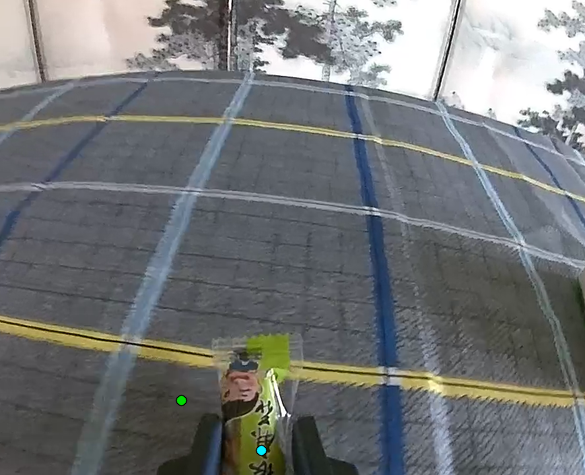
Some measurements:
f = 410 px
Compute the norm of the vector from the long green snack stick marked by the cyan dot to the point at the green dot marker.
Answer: approx. 4.7 cm
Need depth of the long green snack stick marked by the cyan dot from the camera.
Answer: approx. 9.8 cm
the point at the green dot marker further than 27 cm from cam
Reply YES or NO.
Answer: NO
